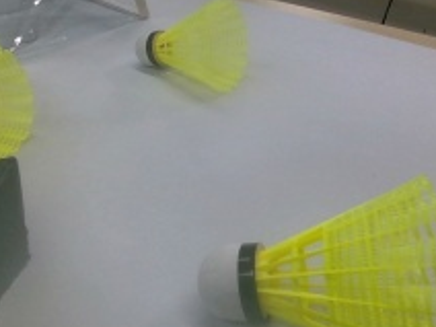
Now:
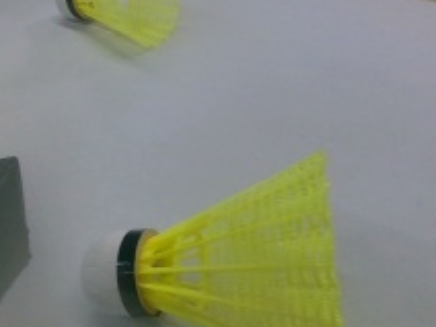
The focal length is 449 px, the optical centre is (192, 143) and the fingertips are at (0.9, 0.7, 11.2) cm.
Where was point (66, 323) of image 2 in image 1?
out of view
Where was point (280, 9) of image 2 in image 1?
[337, 62]
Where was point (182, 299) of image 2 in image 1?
[296, 303]
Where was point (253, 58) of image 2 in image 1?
[318, 105]
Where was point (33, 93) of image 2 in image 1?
[123, 128]
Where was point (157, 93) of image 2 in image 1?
[234, 132]
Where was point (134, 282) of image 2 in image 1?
[254, 287]
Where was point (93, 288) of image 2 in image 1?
[216, 292]
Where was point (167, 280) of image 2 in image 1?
[284, 285]
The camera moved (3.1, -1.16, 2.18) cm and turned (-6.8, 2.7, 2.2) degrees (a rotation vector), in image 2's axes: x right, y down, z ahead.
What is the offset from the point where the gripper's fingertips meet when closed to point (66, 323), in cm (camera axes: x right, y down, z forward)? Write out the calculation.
Same point in image 1: out of view, so can't triangulate
Depth by eye ≈ 14.3 cm
Right of the camera = (x - centre x) * depth / focal length = (66 - 192) * 14.3 / 449 = -4.0 cm
Down from the camera = (y - centre y) * depth / focal length = (323 - 143) * 14.3 / 449 = 5.7 cm
From the fingertips = (right, down, depth) - fingertips = (-4.0, 5.7, 14.3) - (0.9, 0.7, 11.2) = (-4.9, 5.0, 3.1) cm
Would closing now pinch that exact spot? no
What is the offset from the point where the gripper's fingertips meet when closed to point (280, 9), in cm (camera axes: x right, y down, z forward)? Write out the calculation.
Same point in image 1: (337, 62)
Lens distortion: small
Corrected for the turn = (337, 62) rotated by (6.8, -2.7, -2.2) degrees = (314, 2)
Shift in x = 314 - 280 = 34 px
Pixels from centre = 314 - 192 = 122 px
Depth = (focal length * move right - pixels from centre * move ahead) / shift = (449 * 3.1 - 122 * 2.18) / 34 = (1391.9 - 265.96) / 34 = 1125.94 / 34 = 33.1 cm
Right of the camera = (x - centre x) * depth / focal length = (280 - 192) * 33.1 / 449 = 6.5 cm
Down from the camera = (y - centre y) * depth / focal length = (9 - 143) * 33.1 / 449 = -9.9 cm
From the fingertips = (right, down, depth) - fingertips = (6.5, -9.9, 33.1) - (0.9, 0.7, 11.2) = (5.6, -10.6, 21.9) cm
Would closing now pinch that exact spot? no
